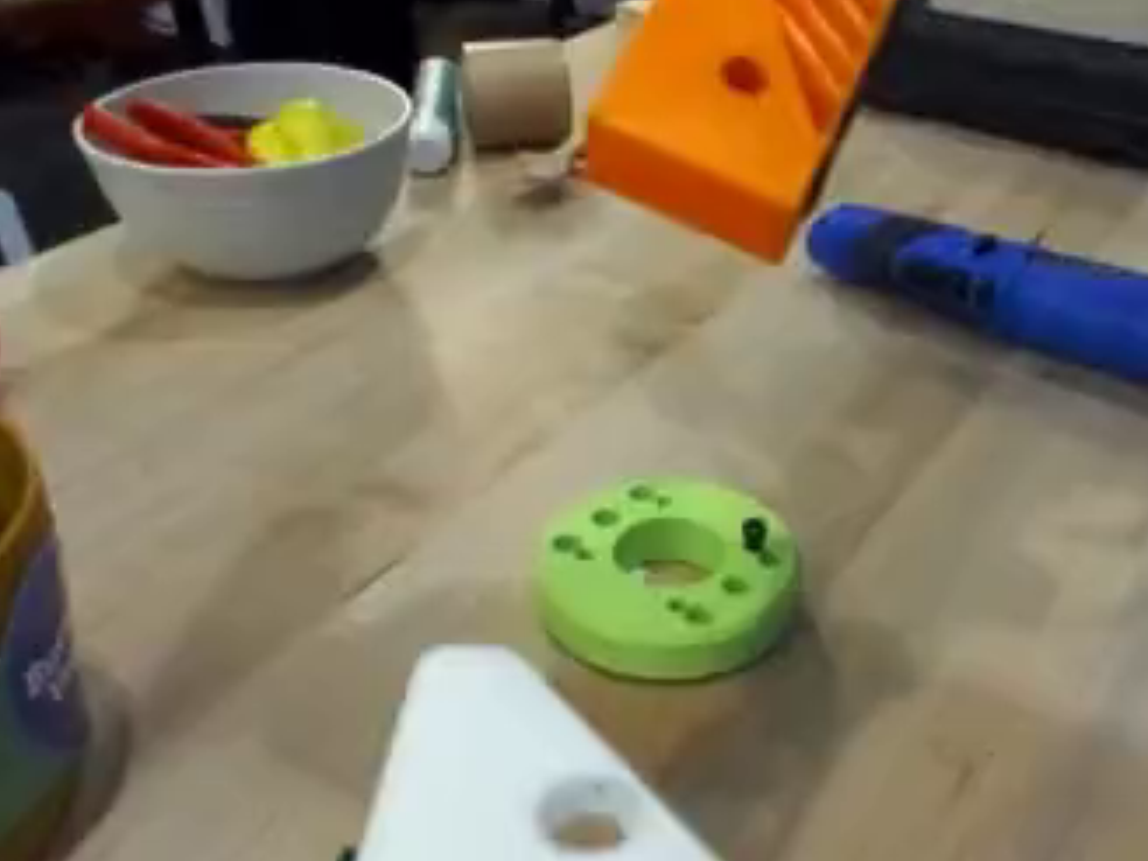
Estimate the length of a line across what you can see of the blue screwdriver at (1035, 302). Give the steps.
Real size ≈ 4.1 cm
Opposite edges: (1023, 344), (1051, 253)
Size in the image = √((1051 − 1023)² + (344 − 253)²) = 95 px
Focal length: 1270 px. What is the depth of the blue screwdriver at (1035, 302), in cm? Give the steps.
Distance = focal length × real size / size in the image = 1270 × 4.1 / 95 = 54.8 cm
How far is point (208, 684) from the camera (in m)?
0.395
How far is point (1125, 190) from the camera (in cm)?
74.8
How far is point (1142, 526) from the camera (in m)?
0.479
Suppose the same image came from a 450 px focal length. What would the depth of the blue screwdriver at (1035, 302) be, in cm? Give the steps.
Distance = focal length × real size / size in the image = 450 × 4.1 / 95 = 19.4 cm
